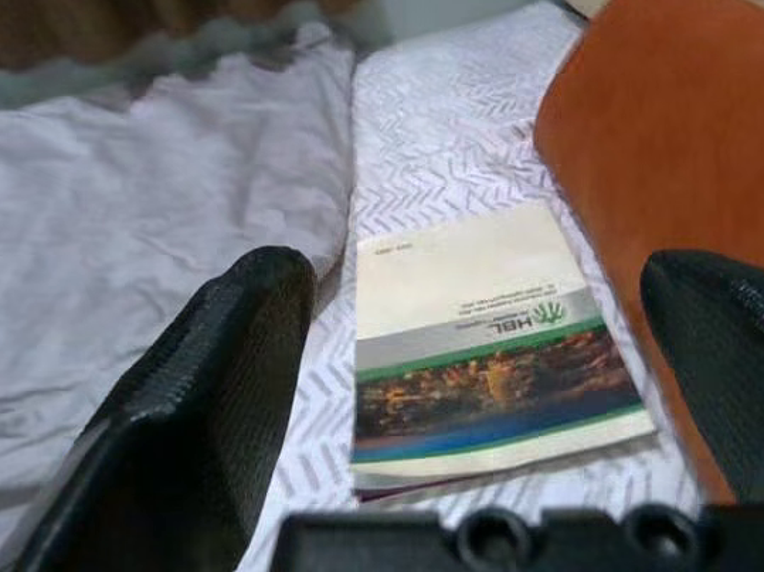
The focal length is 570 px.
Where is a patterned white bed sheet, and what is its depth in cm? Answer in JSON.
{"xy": [448, 133], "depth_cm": 77.0}
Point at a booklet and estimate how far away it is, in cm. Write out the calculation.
Location: (476, 346)
Edge pixels: (356, 372), (601, 317)
Size in pixels = √((601 − 356)² + (372 − 317)²) = 251 px
Physical size ≈ 20.0 cm
Distance = focal length × physical size ÷ size in pixels = 570 × 20.0 ÷ 251 = 45.4 cm
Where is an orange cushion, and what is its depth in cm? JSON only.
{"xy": [732, 176], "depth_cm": 32.7}
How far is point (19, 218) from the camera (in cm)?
78.6
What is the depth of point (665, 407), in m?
0.385
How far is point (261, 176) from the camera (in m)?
0.747
